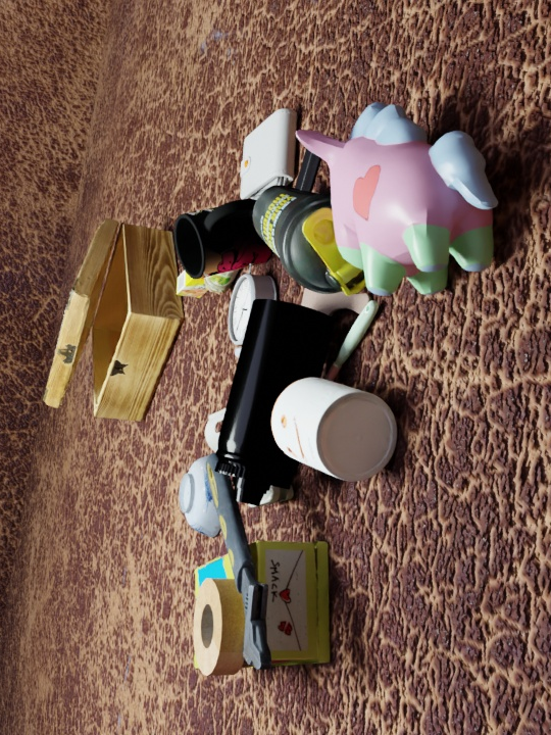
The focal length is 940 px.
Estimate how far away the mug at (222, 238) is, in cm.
116.2
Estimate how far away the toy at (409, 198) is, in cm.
76.1
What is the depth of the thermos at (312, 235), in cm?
96.3
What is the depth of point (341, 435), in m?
0.817
